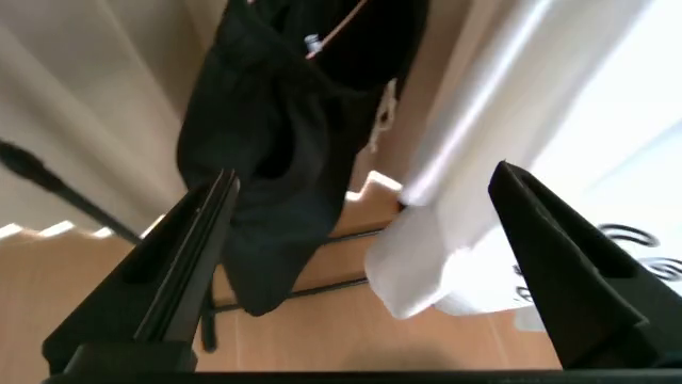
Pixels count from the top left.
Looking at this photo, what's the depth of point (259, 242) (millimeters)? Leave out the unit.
437
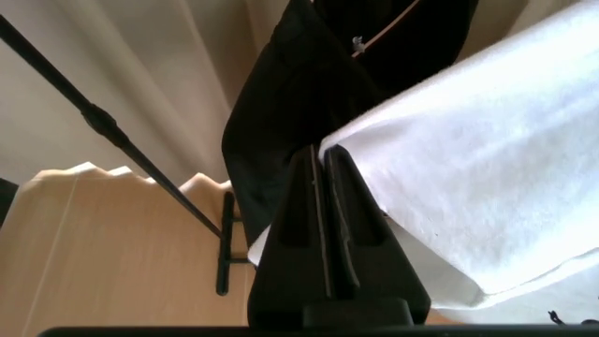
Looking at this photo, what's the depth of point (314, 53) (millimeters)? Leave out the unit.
214
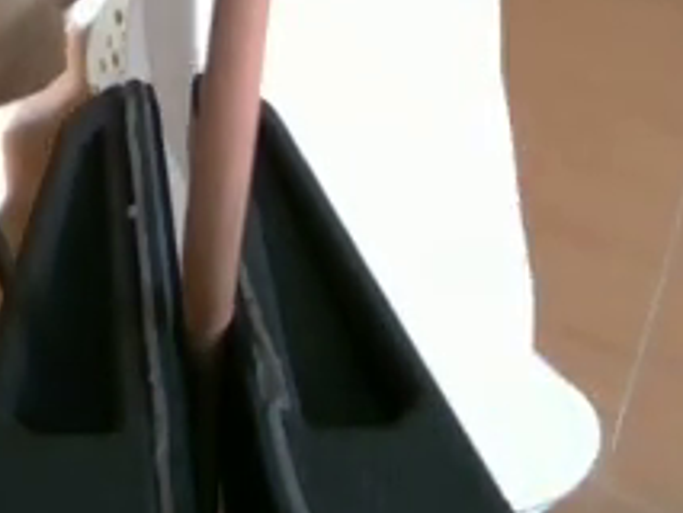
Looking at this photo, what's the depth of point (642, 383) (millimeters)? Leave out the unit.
1222
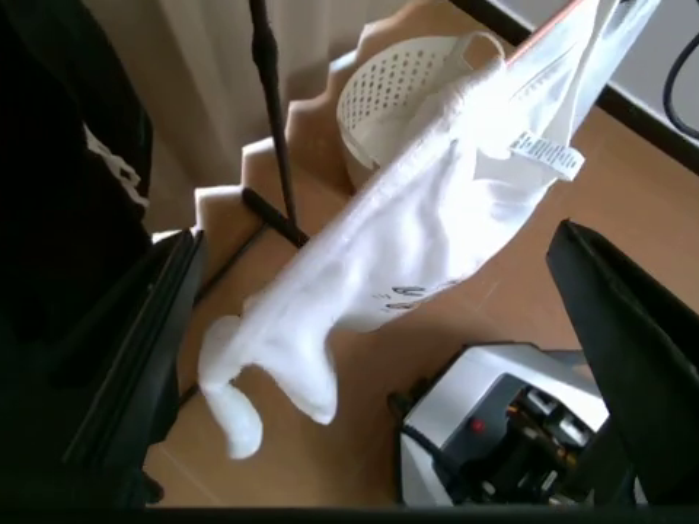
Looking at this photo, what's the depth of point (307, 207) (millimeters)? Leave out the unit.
1420
